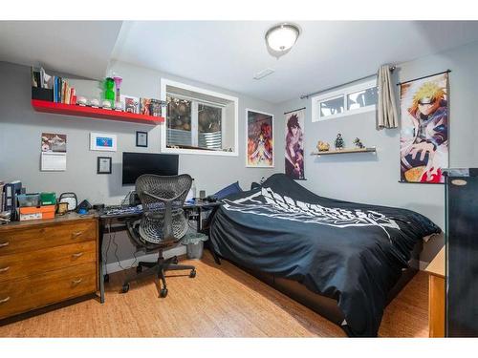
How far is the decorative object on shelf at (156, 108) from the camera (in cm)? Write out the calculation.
Edges: (156, 99), (156, 116)
Real span ≈ 21.4 cm
Apparent span = 116 - 99 = 17 px
Focal length ≈ 210 px
Depth = focal length * real span / apparent span = 210 * 21.4 / 17 = 264.4 cm
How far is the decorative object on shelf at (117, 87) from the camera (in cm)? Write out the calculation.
Edges: (116, 76), (119, 101)
Real span ≈ 29.2 cm
Apparent span = sqrt((119 - 116)^2 + (101 - 76)^2) = 25 px
Depth = focal length * real span / apparent span = 210 * 29.2 / 25 = 245.3 cm
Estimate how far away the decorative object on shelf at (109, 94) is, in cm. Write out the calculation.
Edges: (111, 77), (111, 107)
Real span ≈ 33.3 cm
Apparent span = 107 - 77 = 30 px
Depth = focal length * real span / apparent span = 210 * 33.3 / 30 = 233.1 cm
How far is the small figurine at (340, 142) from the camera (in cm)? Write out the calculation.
Edges: (339, 133), (339, 149)
Real span ≈ 25.0 cm
Apparent span = 149 - 133 = 16 px
Depth = focal length * real span / apparent span = 210 * 25.0 / 16 = 328.1 cm
